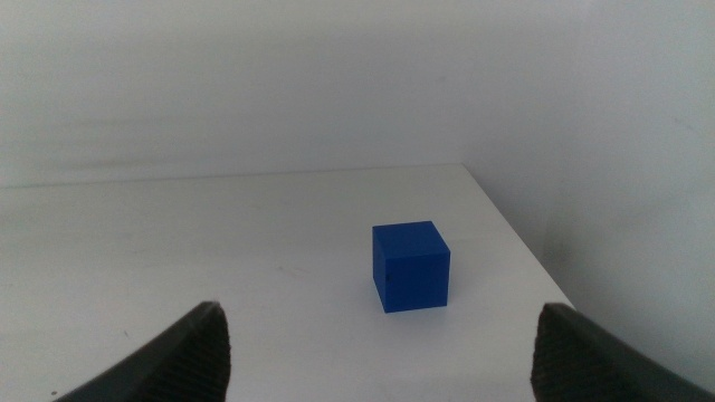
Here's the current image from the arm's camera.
Input: How far does the camera sit from the blue cube?
A) 63.3cm B) 38.0cm
Output: B
Input: What's the actual width across the blue cube?
A) 3.1cm B) 6.2cm
Output: B
